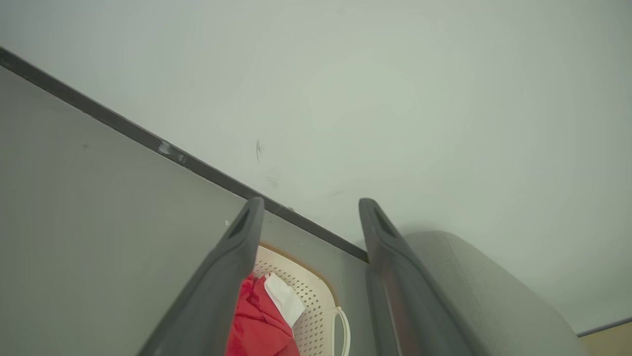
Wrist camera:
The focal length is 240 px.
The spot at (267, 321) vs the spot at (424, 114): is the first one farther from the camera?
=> nope
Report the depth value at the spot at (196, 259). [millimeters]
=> 521 mm
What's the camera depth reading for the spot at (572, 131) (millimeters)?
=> 546 mm
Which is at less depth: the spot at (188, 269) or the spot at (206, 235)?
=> the spot at (188, 269)
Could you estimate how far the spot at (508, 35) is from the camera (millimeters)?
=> 439 mm
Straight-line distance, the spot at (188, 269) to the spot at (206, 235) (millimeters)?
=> 92 mm
